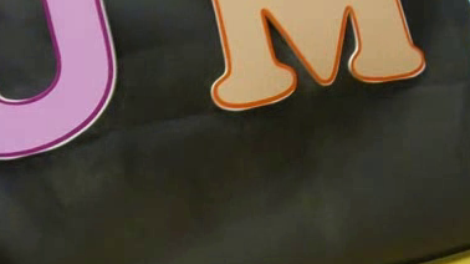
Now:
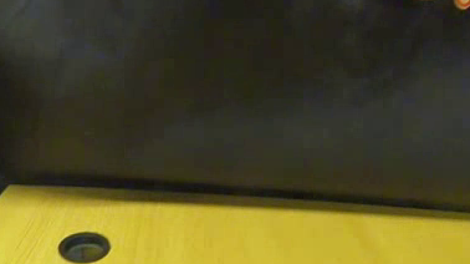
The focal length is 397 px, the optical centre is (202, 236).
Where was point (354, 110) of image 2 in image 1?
[272, 216]
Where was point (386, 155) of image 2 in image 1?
[322, 241]
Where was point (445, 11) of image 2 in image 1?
[316, 94]
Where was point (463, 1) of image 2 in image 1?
[325, 78]
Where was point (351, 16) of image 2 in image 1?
[232, 141]
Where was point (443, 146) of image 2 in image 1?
[374, 213]
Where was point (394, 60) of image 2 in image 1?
[284, 164]
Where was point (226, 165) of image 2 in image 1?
out of view
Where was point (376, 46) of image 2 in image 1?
[261, 160]
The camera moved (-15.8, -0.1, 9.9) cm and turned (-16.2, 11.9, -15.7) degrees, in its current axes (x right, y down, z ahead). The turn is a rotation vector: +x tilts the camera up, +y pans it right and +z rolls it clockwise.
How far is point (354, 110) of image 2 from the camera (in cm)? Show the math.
Same point in image 1: (272, 216)
Lens distortion: too large to triangulate
Depth by eye ≈ 39.9 cm
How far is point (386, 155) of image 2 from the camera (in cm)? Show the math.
Same point in image 1: (322, 241)
Lens distortion: too large to triangulate
Depth by eye ≈ 44.4 cm
